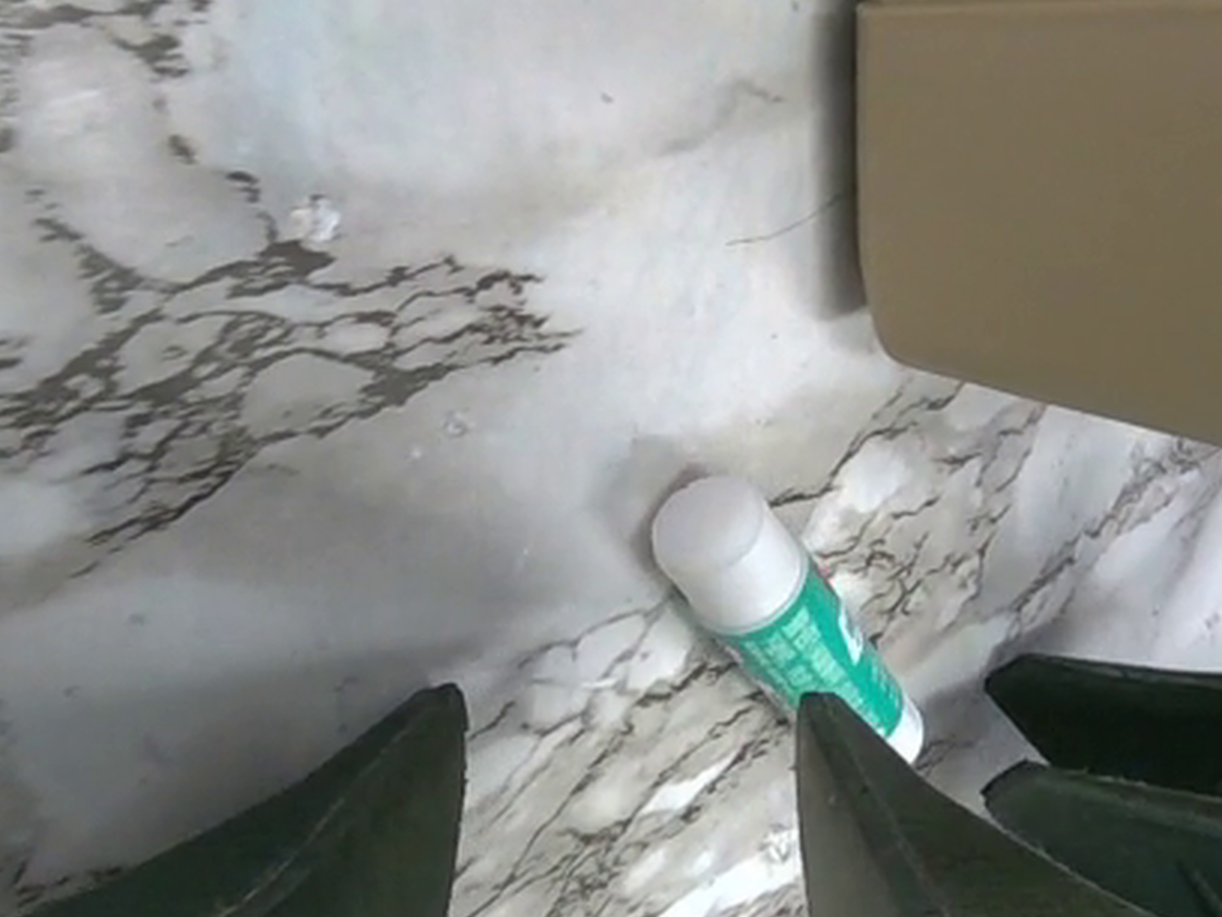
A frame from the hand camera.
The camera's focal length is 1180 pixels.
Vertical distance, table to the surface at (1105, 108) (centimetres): 5
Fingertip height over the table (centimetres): 2
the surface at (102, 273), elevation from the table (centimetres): 0
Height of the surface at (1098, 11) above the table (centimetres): 5
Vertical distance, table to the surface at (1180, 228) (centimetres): 6
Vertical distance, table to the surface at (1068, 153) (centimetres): 4
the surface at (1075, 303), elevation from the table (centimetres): 5
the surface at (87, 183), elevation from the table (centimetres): 0
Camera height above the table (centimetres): 11
